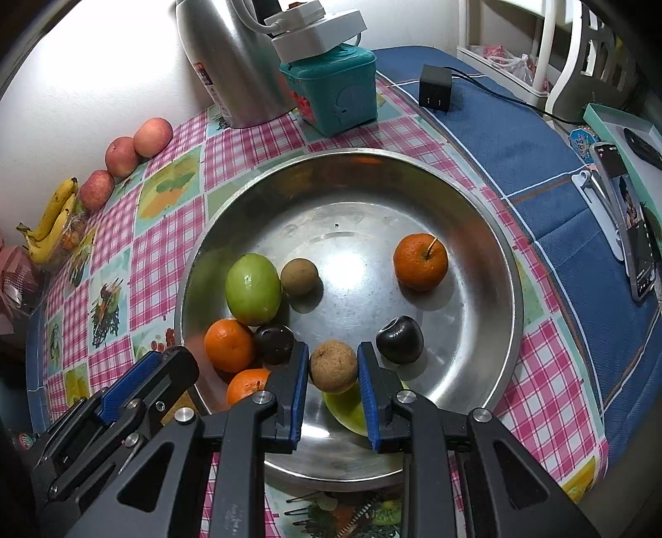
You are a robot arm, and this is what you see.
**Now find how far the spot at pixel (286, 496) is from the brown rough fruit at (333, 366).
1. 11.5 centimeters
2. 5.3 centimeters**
1

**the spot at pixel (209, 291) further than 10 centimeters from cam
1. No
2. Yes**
2

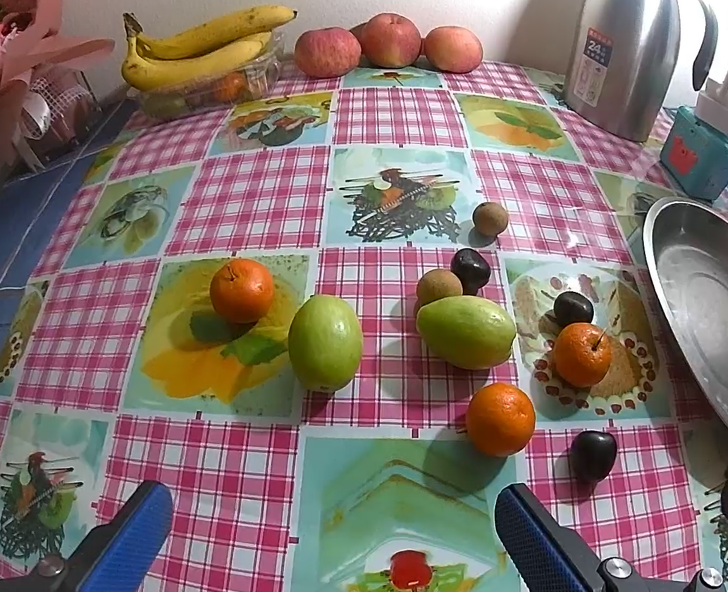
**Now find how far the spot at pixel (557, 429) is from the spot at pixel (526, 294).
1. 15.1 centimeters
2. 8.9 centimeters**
2

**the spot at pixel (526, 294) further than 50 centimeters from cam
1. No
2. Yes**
1

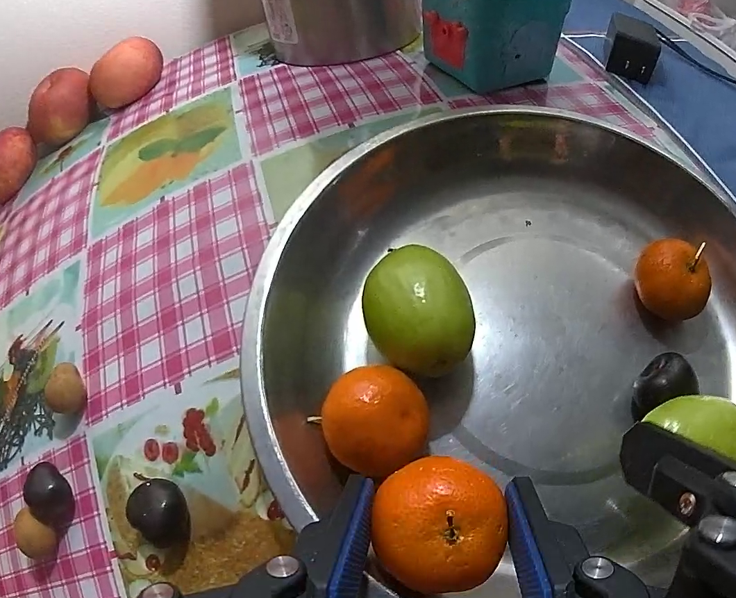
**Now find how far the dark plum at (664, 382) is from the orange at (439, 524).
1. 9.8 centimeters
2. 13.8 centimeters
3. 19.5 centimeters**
1

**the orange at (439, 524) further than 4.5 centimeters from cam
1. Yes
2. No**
1

